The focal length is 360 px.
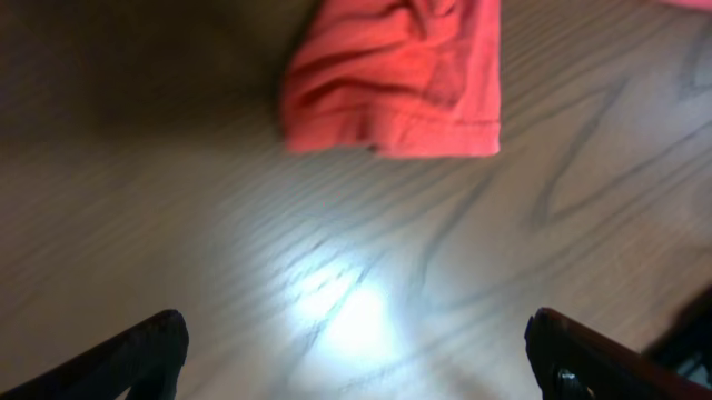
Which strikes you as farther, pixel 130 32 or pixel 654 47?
pixel 654 47

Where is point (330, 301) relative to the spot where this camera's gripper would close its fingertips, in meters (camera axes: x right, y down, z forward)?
(-0.015, 0.024, 0.110)

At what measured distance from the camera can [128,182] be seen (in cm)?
16.8

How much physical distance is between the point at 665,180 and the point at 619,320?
0.108 m

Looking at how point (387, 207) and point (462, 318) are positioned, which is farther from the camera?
point (462, 318)

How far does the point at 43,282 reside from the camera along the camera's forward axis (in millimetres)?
166

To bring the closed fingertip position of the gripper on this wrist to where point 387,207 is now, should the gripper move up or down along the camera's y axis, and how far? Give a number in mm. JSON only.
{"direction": "up", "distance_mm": 30}

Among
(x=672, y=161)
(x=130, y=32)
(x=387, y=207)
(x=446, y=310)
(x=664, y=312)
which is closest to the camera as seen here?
(x=130, y=32)

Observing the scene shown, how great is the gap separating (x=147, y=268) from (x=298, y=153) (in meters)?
0.093

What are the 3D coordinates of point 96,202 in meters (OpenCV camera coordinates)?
(-0.122, 0.001, 0.166)

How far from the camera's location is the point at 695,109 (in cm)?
25.1

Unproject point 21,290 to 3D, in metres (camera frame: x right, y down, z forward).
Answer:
(-0.155, 0.041, 0.164)

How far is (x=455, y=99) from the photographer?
0.199 meters

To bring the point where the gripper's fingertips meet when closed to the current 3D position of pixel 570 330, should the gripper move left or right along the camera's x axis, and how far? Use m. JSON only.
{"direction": "right", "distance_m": 0.047}

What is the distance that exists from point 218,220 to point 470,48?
160 mm

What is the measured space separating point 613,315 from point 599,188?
10.0 cm

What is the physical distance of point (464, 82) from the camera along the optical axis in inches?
7.81

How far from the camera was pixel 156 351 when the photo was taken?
81 mm

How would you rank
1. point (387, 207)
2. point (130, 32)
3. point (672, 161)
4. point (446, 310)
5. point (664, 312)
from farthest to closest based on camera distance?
1. point (664, 312)
2. point (672, 161)
3. point (446, 310)
4. point (387, 207)
5. point (130, 32)

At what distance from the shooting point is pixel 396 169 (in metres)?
0.201

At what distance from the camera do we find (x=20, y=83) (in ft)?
0.495

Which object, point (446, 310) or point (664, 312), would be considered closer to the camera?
point (446, 310)

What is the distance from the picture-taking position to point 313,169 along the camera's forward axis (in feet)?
0.620

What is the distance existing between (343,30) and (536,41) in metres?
0.117

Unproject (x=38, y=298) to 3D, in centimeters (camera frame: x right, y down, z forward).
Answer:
(-14.9, 4.6, 16.6)

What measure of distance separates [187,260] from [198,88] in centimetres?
8.5

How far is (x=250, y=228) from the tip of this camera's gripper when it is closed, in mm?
108
